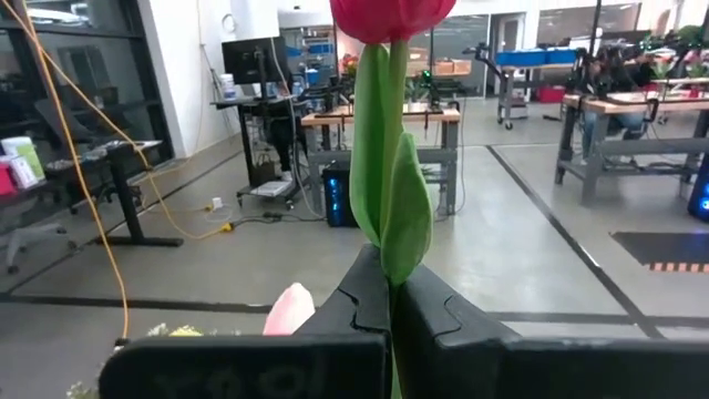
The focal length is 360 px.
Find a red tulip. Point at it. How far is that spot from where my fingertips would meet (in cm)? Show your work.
Where the fingertips would meet: at (390, 265), depth ≈ 11.0 cm
Red tulip: at (378, 21), depth ≈ 8.4 cm
Ahead = object depth − fingertip depth = 8.4 − 11.0 = -2.6 cm
Right of the fingertips ≈ -0.5 cm
Down from the fingertips ≈ -6.2 cm
Total distance = √(ahead² + right² + down²) = √((-2.6)² + (-0.5)² + (-6.2)²) = 6.7 cm
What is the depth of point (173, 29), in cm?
497.8
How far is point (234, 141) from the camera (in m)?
6.036
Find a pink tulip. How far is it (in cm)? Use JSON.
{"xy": [294, 308], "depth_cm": 19.3}
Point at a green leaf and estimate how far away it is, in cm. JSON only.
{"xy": [372, 67], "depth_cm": 9.1}
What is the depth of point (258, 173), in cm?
359.2
